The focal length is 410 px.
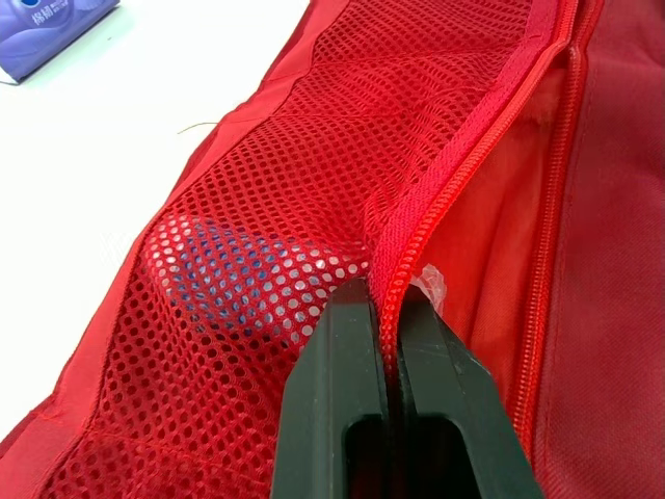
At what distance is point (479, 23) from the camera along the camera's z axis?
15.0 centimetres

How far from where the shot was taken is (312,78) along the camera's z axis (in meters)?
0.168

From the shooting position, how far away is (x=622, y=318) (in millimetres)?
107

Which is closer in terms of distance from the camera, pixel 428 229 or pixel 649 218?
pixel 428 229

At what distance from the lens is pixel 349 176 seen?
126 mm

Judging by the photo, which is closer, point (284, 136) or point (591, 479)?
point (591, 479)

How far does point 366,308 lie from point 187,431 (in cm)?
5.5

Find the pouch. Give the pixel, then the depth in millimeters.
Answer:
(311,134), 139 millimeters

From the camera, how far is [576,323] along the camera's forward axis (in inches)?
4.13

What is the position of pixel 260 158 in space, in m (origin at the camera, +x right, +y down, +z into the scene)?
(-0.025, -0.031, 0.140)

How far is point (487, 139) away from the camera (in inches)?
3.58

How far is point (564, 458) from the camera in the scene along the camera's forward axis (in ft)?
0.291

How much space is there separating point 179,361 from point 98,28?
1.214 feet

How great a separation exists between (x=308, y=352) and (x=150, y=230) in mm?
85

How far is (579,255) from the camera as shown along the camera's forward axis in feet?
0.377

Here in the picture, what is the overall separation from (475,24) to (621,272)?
0.333 ft

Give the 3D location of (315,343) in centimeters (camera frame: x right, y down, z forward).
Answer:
(-0.3, 1.5, 6.6)

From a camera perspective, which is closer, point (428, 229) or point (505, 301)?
point (428, 229)
